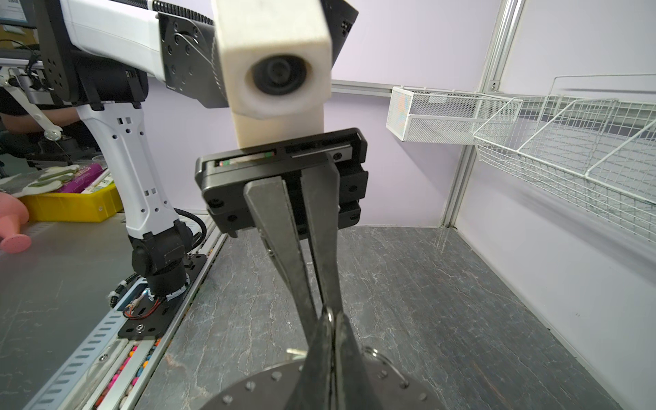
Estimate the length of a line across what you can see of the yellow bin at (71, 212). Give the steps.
True span ≈ 7.9 cm
Edge pixels: (70, 193), (73, 221)
Apparent span = √((73 − 70)² + (221 − 193)²) = 28 px
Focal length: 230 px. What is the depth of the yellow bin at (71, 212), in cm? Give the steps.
Depth = focal length × true span ÷ apparent span = 230 × 7.9 ÷ 28 = 64.9 cm
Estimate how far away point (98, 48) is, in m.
0.246
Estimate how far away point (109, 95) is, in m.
0.303
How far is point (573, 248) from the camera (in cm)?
44.5
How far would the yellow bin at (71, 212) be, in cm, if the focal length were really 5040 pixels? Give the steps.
Depth = focal length × true span ÷ apparent span = 5040 × 7.9 ÷ 28 = 1422.0 cm
